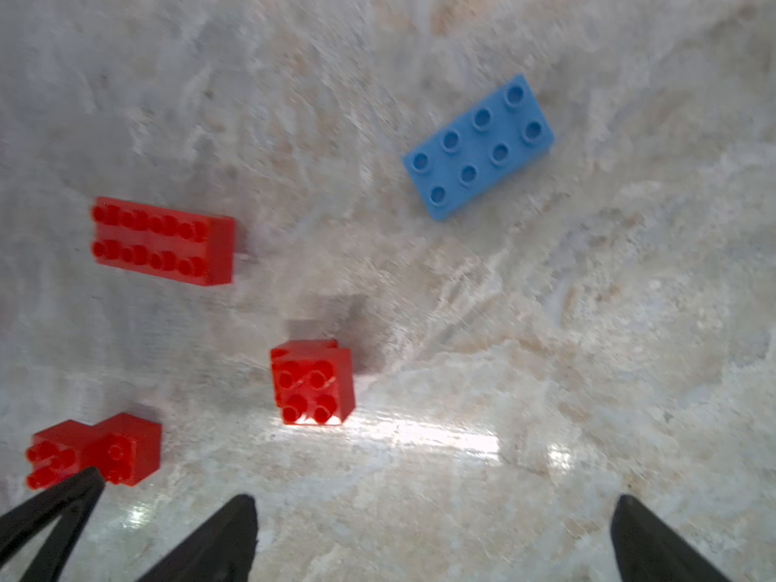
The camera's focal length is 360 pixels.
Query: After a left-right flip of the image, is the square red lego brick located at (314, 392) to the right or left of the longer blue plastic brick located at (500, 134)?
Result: right
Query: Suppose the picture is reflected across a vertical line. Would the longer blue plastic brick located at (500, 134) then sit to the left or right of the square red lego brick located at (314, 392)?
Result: left
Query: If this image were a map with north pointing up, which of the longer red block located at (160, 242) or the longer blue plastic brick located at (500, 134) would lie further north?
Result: the longer blue plastic brick
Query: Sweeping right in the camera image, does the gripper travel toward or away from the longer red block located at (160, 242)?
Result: away from
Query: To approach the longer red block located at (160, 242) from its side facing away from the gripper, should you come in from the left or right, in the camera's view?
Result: left
